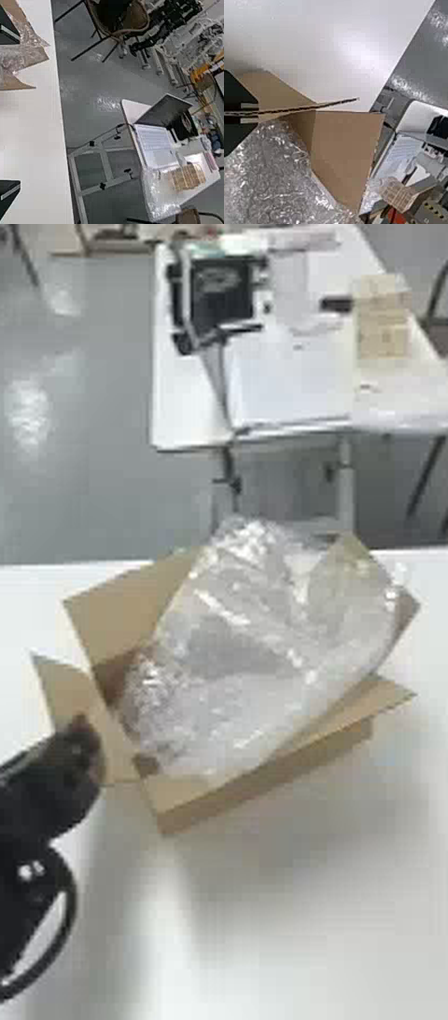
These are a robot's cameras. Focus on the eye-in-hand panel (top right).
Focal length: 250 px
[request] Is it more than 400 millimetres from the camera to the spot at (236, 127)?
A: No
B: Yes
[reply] A
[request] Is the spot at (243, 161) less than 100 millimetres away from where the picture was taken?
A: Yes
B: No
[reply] B
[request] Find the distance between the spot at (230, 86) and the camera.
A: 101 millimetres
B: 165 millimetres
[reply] B
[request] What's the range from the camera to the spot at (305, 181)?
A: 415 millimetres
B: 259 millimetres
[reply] B
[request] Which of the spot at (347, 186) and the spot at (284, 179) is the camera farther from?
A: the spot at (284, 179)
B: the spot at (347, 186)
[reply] B
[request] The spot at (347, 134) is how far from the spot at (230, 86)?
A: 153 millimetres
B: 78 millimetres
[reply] A
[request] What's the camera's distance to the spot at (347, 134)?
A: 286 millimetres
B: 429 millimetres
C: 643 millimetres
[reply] A
